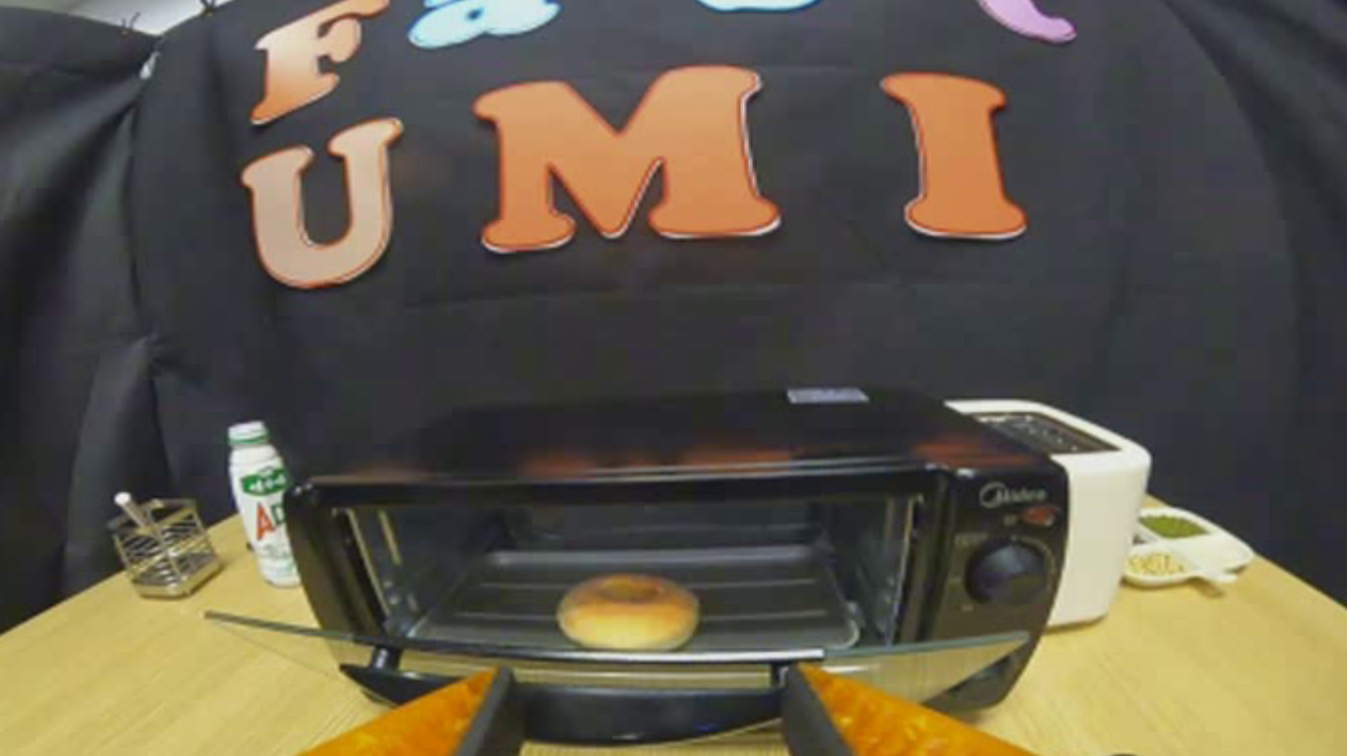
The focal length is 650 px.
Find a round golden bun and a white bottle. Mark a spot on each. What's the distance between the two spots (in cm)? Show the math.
Round golden bun: pixel (629, 613), depth ~ 33.5 cm
White bottle: pixel (263, 507), depth ~ 57.5 cm
Gap across the image ~ 37.5 cm
Depth gap = 57.5 - 33.5 = 24.0 cm
Distance = sqrt(gap across the image**2 + depth gap**2) = sqrt(37.5**2 + 24.0**2) = 44.5 cm
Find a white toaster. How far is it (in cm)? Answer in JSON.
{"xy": [1083, 509], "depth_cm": 35.6}
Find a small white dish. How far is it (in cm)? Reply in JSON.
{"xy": [1183, 549], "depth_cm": 45.8}
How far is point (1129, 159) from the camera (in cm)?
61.8
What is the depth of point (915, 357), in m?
0.770
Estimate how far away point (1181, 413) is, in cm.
71.2
